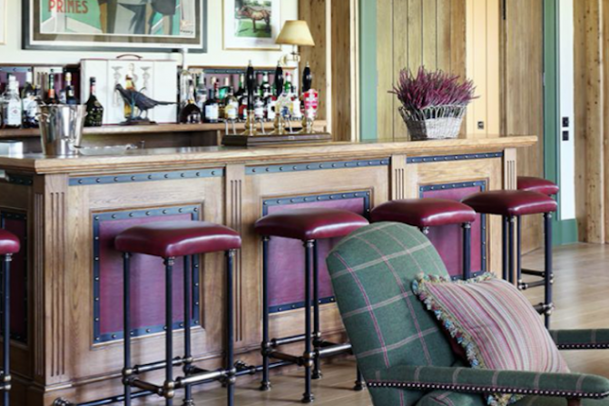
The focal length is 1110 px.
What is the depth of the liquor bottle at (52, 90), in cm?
608.6
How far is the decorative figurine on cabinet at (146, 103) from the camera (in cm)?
649.6
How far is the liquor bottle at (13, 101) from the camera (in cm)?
585.5
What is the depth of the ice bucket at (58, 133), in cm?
449.2
